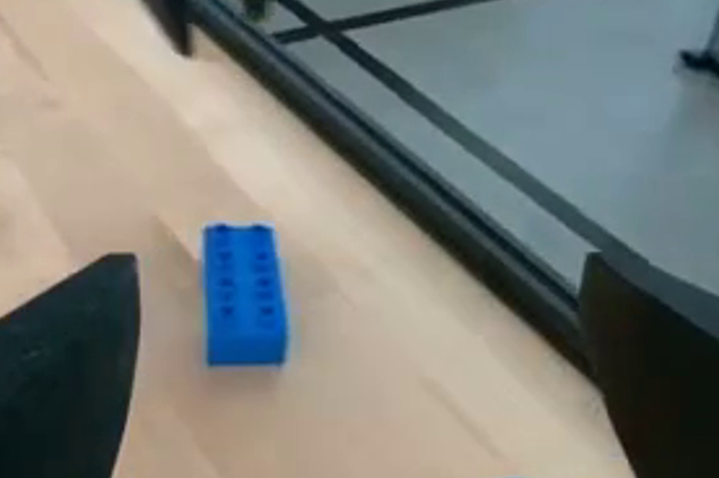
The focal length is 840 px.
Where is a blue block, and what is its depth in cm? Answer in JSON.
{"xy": [237, 263], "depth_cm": 35.8}
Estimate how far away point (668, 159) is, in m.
2.087
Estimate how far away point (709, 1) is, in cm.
295.1
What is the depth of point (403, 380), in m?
0.340
